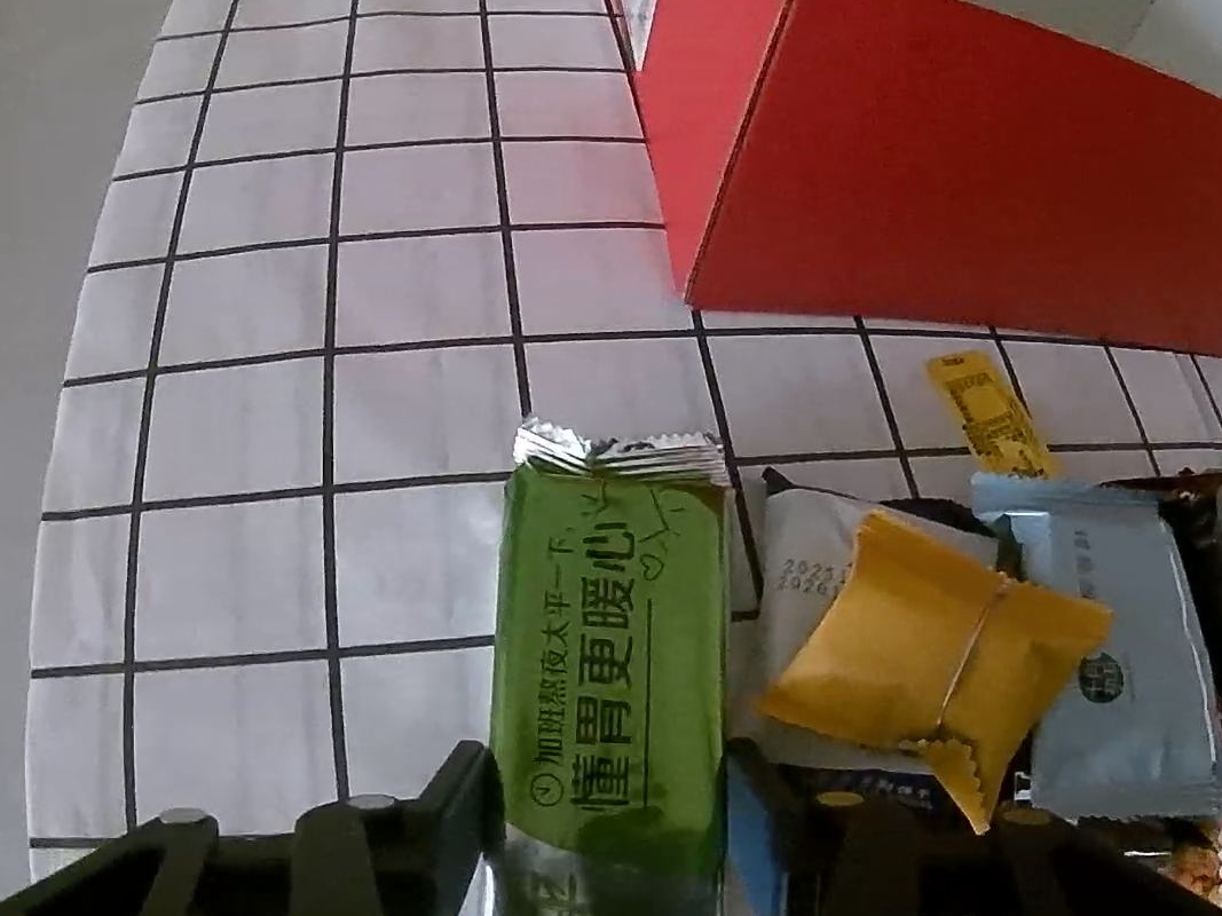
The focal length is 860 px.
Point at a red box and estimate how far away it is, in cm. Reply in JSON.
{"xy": [858, 142], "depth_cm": 15.9}
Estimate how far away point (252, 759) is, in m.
0.162
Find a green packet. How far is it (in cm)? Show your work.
Pixel: (611, 633)
Endpoints: (492, 707), (721, 716)
Span in pixels = sqrt((721 - 492)^2 + (716 - 707)^2) = 229 px
Real span: about 3.9 cm
Distance from the camera = focal length * real span / span in pixels = 860 * 3.9 / 229 = 14.6 cm
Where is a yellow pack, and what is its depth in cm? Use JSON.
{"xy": [935, 654], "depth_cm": 14.7}
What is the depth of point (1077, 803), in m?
0.146
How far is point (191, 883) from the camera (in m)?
0.076
